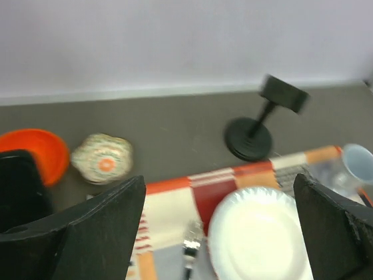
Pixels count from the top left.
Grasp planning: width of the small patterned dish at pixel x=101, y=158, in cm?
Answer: It's about 10.0 cm across.
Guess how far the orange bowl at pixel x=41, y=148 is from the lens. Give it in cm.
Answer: 42.3 cm from the camera.
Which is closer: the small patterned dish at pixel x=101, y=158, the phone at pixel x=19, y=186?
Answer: The phone sits closer.
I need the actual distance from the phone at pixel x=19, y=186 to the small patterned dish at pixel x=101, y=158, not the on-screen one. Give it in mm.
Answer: About 180 mm.
